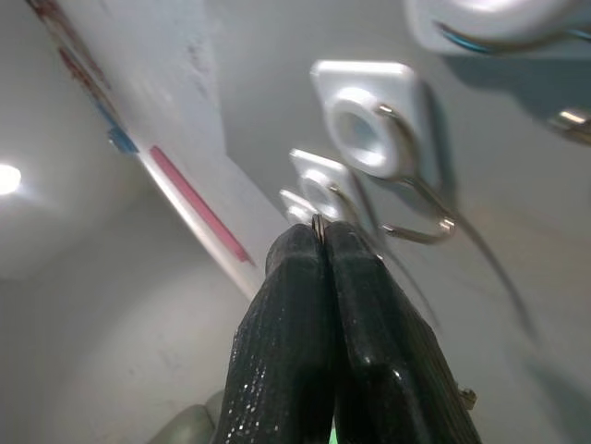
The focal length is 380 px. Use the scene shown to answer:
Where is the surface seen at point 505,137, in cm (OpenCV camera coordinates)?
(4.8, -1.9, 8.5)

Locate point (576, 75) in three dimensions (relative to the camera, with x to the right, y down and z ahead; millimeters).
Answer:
(49, -25, 64)

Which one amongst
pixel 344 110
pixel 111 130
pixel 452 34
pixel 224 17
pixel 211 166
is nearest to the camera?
pixel 452 34

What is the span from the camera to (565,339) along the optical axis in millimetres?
114

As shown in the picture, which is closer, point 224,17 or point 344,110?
point 344,110

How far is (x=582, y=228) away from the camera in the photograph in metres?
0.083

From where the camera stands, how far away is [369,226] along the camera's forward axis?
0.573ft

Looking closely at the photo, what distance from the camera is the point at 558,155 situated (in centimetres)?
7.7

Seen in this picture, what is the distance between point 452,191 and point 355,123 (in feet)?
0.120

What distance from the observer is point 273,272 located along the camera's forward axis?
7.1cm

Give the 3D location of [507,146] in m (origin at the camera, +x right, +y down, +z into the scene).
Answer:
(0.049, -0.017, 0.086)

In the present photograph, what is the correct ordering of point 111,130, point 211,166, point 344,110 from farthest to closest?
point 111,130 → point 211,166 → point 344,110

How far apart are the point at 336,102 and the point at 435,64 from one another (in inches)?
1.35

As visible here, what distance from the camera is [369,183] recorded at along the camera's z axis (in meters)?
0.148

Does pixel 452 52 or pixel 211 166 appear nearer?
pixel 452 52

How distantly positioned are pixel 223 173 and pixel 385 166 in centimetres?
26.7

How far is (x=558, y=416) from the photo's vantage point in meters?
0.147

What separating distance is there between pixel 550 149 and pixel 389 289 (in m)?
0.047

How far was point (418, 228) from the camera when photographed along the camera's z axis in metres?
0.140

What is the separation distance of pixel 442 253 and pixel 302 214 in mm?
98

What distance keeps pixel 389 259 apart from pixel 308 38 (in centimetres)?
11.0

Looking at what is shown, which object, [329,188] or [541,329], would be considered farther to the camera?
[329,188]

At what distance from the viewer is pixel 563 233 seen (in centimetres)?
8.9
